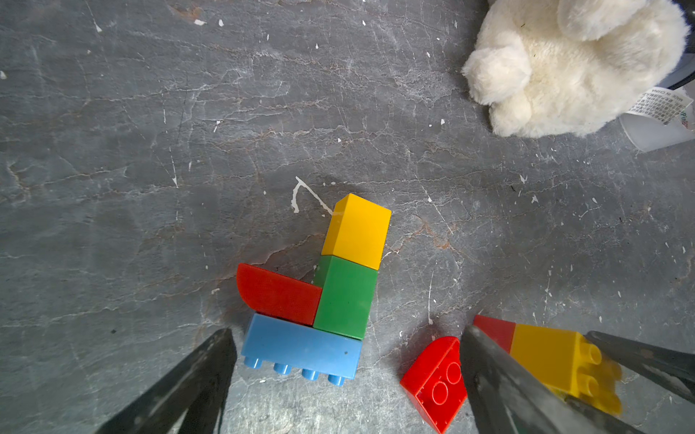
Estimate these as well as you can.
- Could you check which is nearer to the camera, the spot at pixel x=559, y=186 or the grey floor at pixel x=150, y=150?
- the grey floor at pixel x=150, y=150
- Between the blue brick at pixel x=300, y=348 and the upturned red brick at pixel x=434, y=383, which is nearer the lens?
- the blue brick
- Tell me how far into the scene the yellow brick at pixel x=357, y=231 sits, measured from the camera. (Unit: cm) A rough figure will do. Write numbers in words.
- fifteen centimetres
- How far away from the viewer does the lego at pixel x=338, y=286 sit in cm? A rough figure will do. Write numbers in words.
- fourteen centimetres
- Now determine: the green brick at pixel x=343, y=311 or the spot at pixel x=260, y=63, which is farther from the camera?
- the spot at pixel x=260, y=63
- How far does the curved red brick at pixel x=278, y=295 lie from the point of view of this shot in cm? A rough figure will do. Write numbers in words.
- thirteen centimetres
